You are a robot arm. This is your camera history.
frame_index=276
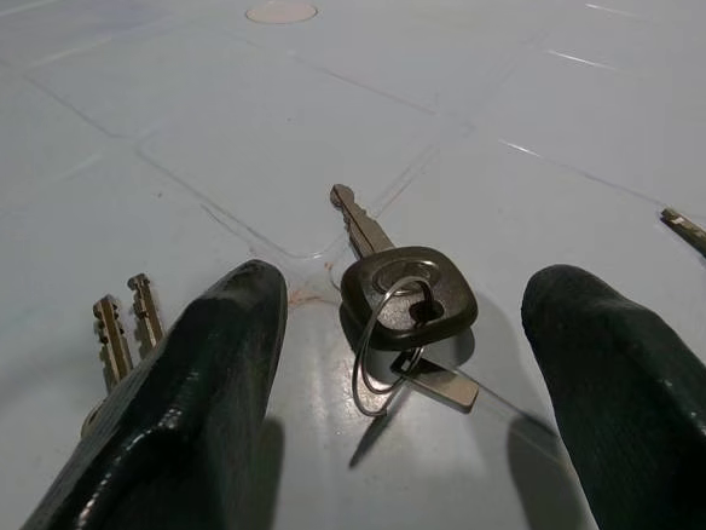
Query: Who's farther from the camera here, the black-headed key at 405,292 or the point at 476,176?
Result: The point at 476,176.
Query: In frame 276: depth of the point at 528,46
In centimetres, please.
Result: 26.5 cm.
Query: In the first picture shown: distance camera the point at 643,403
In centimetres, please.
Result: 6.4 cm.
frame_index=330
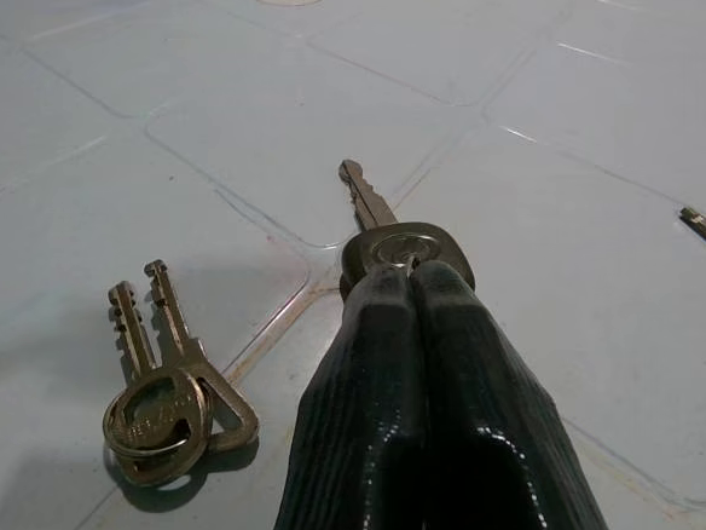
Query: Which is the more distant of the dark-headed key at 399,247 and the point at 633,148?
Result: The point at 633,148.
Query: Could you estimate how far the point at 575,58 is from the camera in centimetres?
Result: 24.2 cm.
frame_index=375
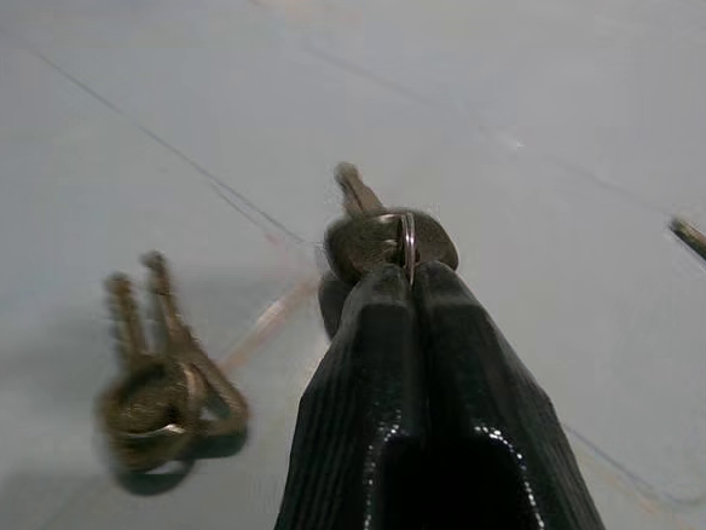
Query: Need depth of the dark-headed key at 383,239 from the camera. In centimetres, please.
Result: 12.2 cm.
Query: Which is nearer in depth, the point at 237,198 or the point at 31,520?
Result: The point at 31,520.
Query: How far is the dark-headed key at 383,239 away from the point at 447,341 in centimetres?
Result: 5.7 cm.
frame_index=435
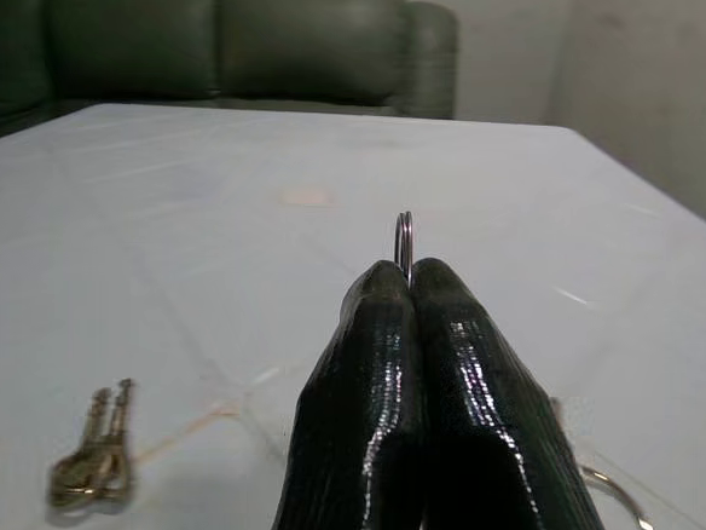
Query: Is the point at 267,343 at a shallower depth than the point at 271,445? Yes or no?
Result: No.
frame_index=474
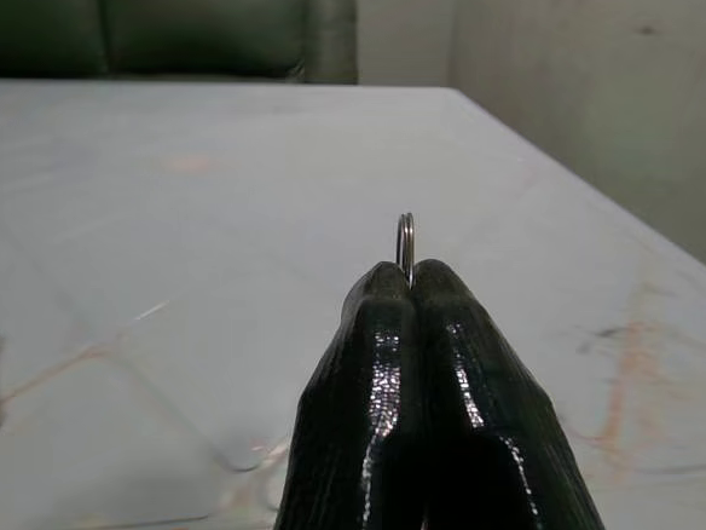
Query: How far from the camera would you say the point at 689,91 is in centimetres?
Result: 77.3 cm.
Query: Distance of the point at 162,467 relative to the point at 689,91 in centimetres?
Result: 92.5 cm.
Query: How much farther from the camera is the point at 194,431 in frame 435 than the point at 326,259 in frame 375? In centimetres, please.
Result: 6.1 cm.
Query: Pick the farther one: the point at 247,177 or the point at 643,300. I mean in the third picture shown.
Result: The point at 247,177.
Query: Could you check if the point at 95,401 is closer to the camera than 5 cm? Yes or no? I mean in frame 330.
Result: No.
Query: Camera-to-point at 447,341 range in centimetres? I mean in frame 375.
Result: 6.8 cm.
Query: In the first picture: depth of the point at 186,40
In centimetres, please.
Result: 27.6 cm.
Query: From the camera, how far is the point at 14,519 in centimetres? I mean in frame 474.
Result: 15.6 cm.
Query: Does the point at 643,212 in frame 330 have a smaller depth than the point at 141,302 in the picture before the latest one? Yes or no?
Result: Yes.
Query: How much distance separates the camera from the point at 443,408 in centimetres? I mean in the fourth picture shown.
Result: 6.2 cm.
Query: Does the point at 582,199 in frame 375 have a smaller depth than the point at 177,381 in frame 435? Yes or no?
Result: Yes.
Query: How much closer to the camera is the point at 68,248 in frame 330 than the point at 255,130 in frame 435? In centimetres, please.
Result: 64.6 cm.
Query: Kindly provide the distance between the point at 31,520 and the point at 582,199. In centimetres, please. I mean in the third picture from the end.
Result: 17.2 cm.
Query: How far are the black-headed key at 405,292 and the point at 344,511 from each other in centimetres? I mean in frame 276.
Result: 5.0 cm.
